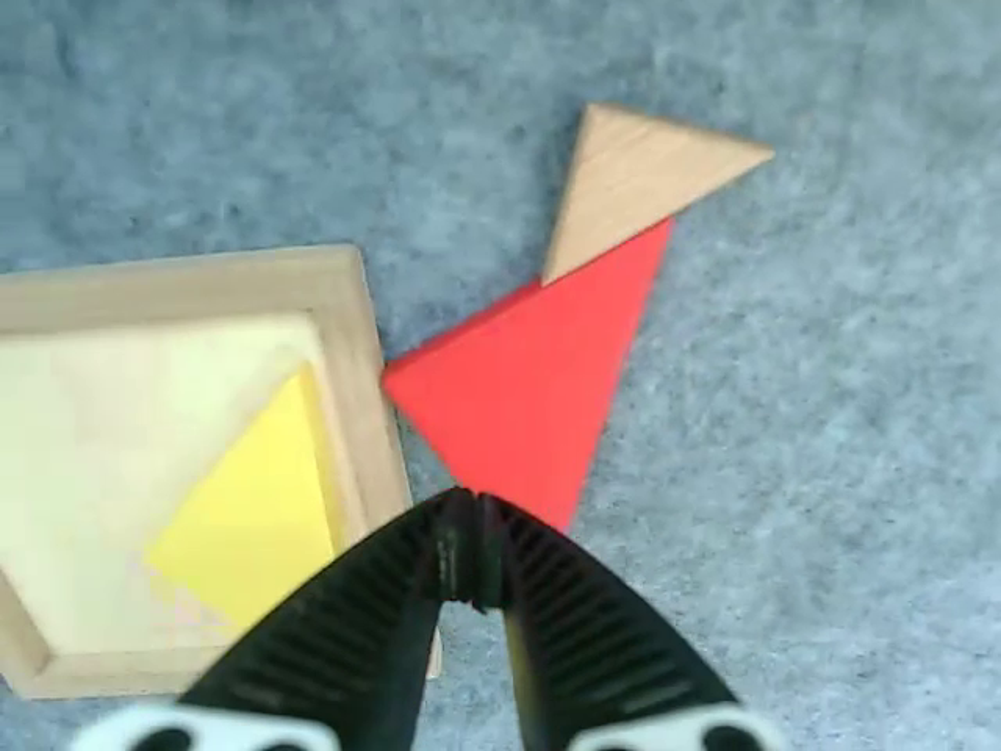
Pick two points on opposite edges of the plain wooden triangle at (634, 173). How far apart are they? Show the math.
Actual size: about 2.5 cm
Opposite edges: (595, 103), (660, 221)
Apparent size = sqrt((660 - 595)^2 + (221 - 103)^2) = 135 px
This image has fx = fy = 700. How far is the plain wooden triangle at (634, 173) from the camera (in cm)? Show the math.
Distance from the camera = focal length * actual size / apparent size = 700 * 2.5 / 135 = 13.0 cm
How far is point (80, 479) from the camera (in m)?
0.173
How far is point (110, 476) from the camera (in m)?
0.173
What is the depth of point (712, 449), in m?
0.168
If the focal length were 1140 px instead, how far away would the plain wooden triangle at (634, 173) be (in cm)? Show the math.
Distance from the camera = focal length * actual size / apparent size = 1140 * 2.5 / 135 = 21.1 cm
